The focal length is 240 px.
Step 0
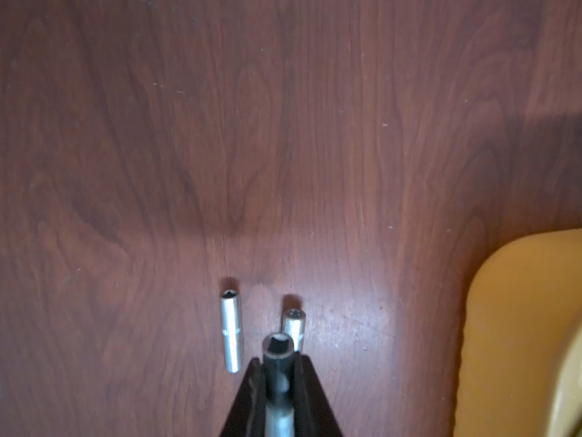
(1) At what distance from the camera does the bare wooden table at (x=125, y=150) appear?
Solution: 134 millimetres.
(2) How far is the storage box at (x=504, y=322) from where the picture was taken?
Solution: 128 millimetres.
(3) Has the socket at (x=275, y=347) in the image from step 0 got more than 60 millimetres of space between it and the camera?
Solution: Yes.
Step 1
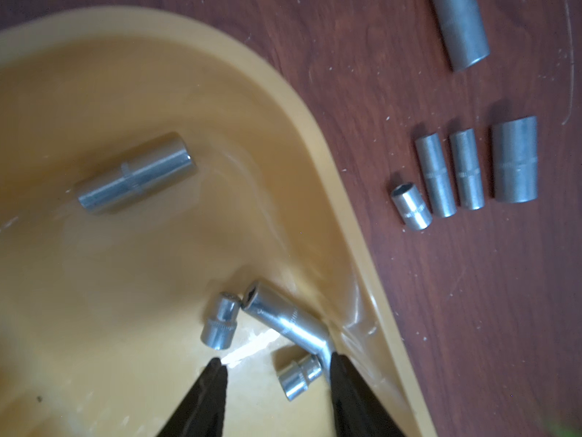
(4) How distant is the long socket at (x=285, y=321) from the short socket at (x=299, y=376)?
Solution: 32 millimetres.
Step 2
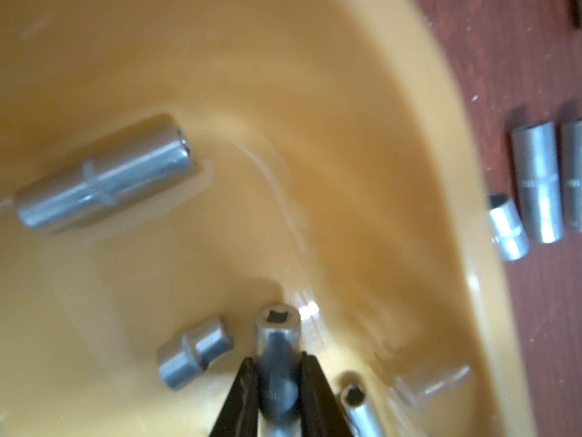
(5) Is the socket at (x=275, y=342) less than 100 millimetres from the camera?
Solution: Yes.
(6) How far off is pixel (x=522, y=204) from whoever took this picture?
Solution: 111 millimetres.
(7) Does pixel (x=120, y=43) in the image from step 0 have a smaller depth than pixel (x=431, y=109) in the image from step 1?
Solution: Yes.
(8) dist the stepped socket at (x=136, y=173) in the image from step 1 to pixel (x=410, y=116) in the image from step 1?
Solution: 150 millimetres.
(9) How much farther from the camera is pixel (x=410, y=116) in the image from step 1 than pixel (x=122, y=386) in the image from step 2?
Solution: 56 millimetres.
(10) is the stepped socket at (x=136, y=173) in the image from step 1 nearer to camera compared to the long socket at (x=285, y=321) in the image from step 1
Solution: Yes.
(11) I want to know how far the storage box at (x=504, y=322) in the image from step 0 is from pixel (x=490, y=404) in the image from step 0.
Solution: 46 millimetres.
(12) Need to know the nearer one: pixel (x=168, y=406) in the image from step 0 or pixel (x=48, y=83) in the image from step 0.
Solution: Pixel (x=48, y=83) in the image from step 0.
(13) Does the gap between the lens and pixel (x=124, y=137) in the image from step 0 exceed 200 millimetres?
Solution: No.
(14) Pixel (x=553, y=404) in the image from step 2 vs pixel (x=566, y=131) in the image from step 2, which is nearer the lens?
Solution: Pixel (x=566, y=131) in the image from step 2.
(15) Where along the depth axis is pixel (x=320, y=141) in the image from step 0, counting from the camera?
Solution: 142 millimetres.
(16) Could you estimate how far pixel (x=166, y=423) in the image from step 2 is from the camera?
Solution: 98 millimetres.
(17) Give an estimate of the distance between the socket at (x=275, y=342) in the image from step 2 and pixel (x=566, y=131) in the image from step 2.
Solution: 140 millimetres.
